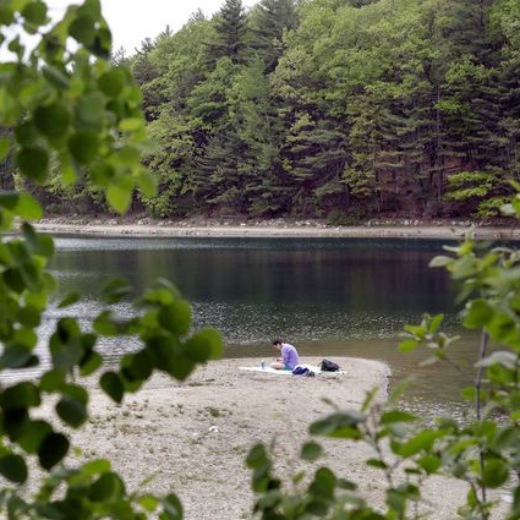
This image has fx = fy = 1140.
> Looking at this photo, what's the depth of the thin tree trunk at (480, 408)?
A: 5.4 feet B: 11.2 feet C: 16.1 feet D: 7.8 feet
D
